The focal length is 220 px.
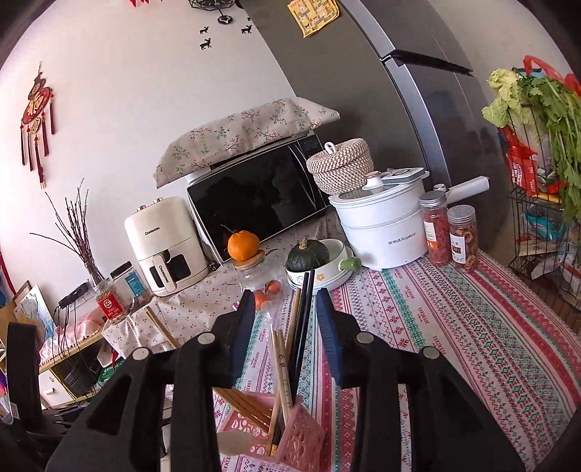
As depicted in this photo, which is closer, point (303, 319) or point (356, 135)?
point (303, 319)

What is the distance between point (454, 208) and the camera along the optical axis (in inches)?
12.73

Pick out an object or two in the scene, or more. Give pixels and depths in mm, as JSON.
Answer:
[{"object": "holder", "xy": [291, 432], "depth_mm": 139}, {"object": "dark chopsticks", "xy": [303, 327], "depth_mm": 175}]

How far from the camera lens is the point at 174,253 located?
62.1 centimetres

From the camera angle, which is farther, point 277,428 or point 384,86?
point 384,86

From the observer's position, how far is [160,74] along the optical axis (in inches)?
28.29

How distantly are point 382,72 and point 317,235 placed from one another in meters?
0.577

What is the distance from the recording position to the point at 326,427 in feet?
0.668

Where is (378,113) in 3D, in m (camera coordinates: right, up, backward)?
(0.295, 0.403, -0.588)

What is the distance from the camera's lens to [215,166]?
0.588 m

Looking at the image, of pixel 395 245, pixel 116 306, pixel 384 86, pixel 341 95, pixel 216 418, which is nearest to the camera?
pixel 216 418

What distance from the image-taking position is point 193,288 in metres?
0.647

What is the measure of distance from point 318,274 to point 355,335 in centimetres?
38.6

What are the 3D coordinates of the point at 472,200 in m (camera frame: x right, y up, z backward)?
(0.635, 0.135, -0.556)

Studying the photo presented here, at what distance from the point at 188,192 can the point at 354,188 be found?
433 millimetres

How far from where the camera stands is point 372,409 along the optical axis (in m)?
0.044

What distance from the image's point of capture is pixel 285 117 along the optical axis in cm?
60.4

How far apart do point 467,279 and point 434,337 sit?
14.4 cm
